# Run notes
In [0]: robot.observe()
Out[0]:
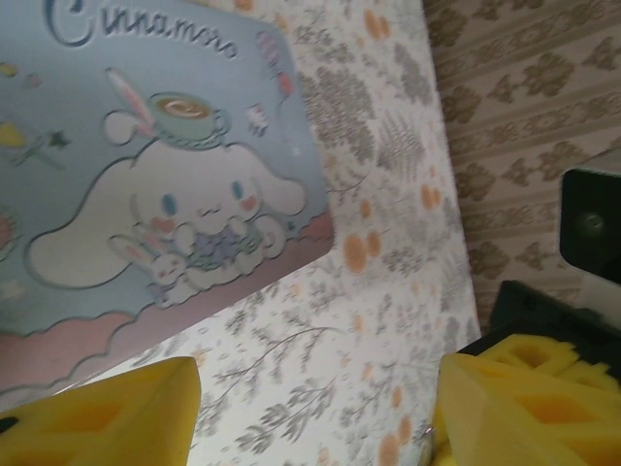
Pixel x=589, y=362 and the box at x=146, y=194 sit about 16 cm from each other.
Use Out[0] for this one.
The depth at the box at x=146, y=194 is 13 cm.
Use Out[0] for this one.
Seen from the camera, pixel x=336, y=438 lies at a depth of 31 cm.
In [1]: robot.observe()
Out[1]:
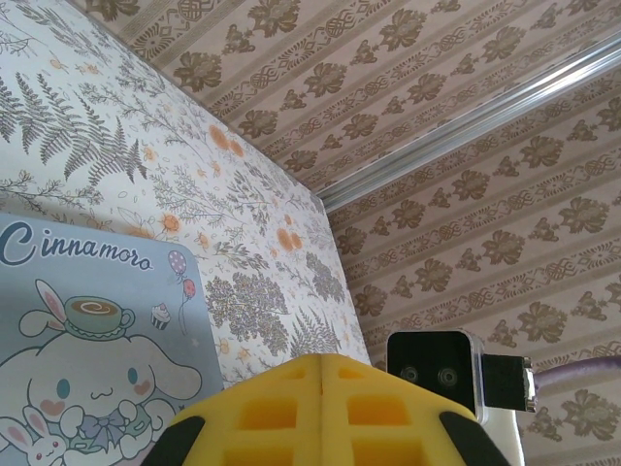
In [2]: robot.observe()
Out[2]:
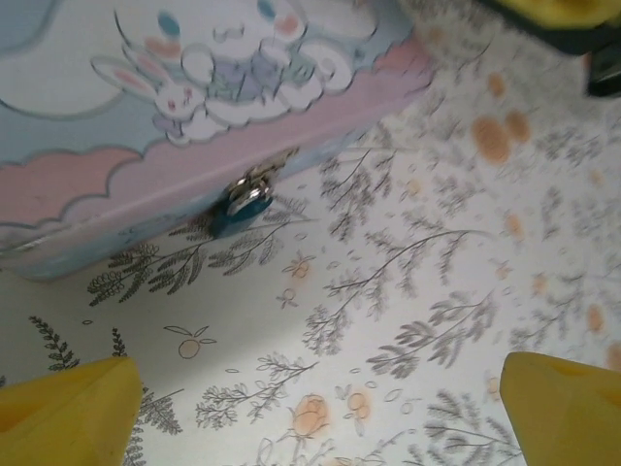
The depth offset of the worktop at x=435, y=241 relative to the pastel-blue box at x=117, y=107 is 14 cm.
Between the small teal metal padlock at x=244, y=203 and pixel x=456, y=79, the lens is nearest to the small teal metal padlock at x=244, y=203.
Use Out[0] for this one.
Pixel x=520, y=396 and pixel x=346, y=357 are 28 cm apart.
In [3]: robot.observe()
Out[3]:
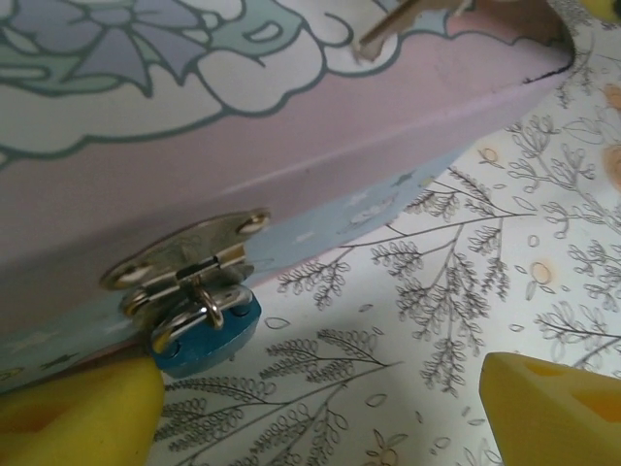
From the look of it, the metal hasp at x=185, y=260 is 6 cm from the camera.
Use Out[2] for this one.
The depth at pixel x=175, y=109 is 11 cm.
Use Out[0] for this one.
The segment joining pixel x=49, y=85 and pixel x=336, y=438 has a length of 31 cm.
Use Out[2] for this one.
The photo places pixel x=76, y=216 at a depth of 9 cm.
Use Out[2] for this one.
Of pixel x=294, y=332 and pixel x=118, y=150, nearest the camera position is pixel x=118, y=150.
